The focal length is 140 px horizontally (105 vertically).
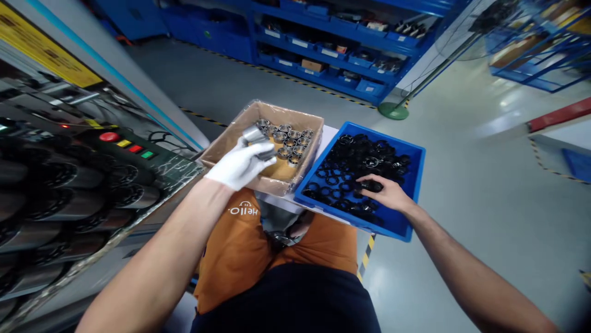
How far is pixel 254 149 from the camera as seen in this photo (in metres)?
0.245

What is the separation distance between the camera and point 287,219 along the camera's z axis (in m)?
1.128

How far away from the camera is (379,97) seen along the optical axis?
73.54 inches

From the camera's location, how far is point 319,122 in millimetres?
504

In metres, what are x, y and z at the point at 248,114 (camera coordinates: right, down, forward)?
(-0.167, -0.237, 0.487)

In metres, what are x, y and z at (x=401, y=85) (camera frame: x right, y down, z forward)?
(1.317, -1.381, 1.836)

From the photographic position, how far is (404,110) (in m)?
2.006

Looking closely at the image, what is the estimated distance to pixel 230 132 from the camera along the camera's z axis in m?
0.431

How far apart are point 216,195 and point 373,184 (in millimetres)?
389

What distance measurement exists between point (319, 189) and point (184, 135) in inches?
19.08

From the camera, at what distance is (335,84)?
6.191 feet

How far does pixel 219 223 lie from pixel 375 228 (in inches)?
16.06

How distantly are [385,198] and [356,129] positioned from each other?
0.327m

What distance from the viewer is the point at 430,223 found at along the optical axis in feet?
0.999

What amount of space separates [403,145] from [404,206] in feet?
1.007

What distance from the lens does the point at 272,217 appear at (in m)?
1.114

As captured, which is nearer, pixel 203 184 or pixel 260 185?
pixel 203 184

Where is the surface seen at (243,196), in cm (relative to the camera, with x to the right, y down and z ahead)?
(-17.0, 11.8, 44.4)

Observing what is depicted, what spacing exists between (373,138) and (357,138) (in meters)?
0.056
